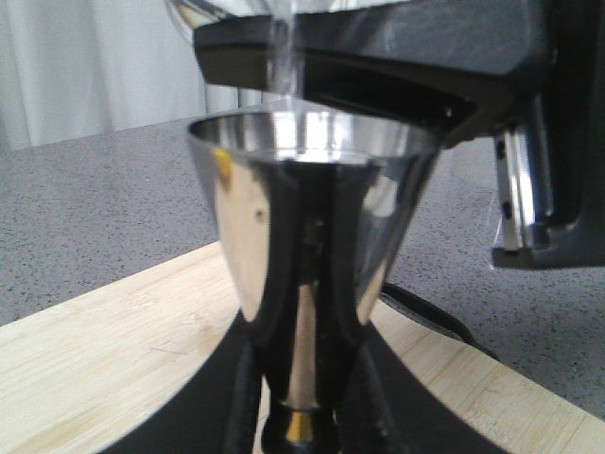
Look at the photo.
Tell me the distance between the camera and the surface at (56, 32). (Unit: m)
Approximately 0.517 metres.
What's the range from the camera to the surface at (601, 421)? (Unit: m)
The camera is 0.216 metres from the surface at (601, 421).
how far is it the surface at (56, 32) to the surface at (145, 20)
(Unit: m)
Close to 0.115 metres.
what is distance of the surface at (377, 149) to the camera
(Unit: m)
0.112 metres from the camera.
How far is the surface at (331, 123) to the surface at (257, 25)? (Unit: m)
Straight line: 0.028 metres.
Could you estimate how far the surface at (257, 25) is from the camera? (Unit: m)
It's 0.104 metres away.
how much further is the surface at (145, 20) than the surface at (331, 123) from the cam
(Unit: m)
About 0.482 metres further away.
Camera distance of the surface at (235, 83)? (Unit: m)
The surface at (235, 83) sits about 0.122 metres away.
